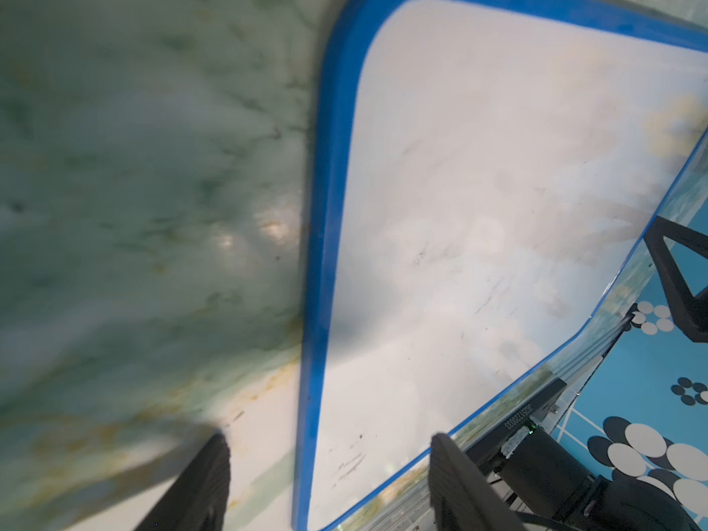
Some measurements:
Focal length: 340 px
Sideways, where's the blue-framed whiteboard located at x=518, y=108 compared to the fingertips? right 53 mm
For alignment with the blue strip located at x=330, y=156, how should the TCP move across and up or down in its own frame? right 2 mm, up 75 mm
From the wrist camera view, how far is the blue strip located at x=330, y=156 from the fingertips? 75 mm
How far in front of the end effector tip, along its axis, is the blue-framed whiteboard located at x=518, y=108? 37 mm
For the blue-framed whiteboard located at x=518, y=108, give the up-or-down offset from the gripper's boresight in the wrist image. up 81 mm
